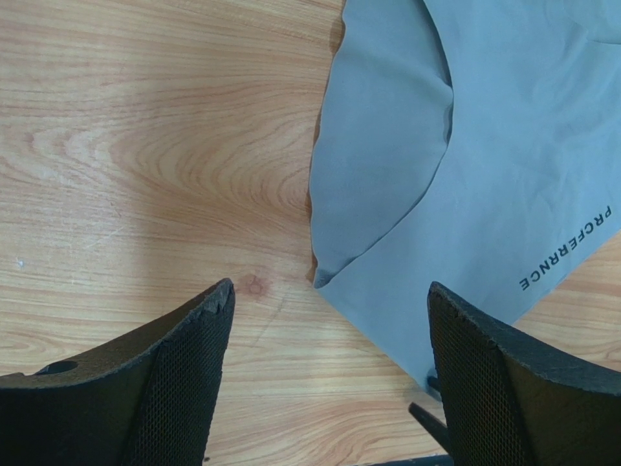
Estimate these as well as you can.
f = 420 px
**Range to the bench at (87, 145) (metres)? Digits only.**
0.169

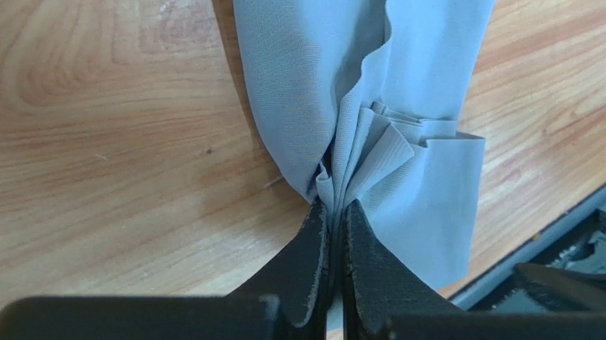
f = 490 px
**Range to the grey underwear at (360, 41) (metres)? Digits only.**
0.143

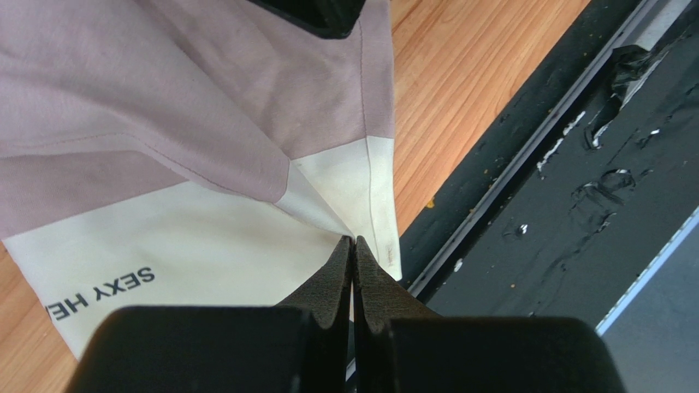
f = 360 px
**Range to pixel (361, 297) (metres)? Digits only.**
0.086

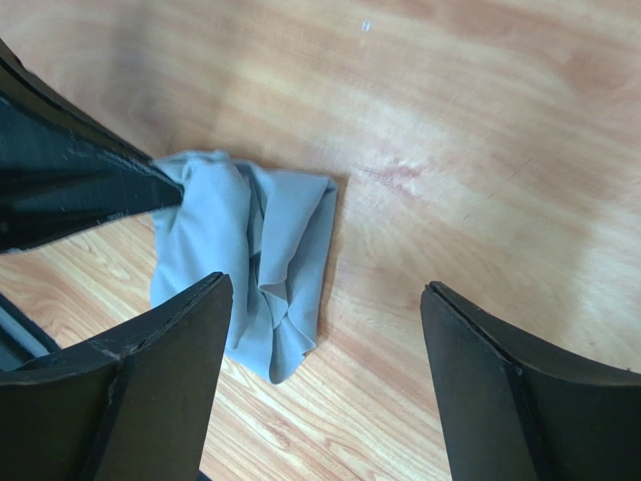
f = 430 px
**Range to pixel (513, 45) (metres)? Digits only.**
0.148

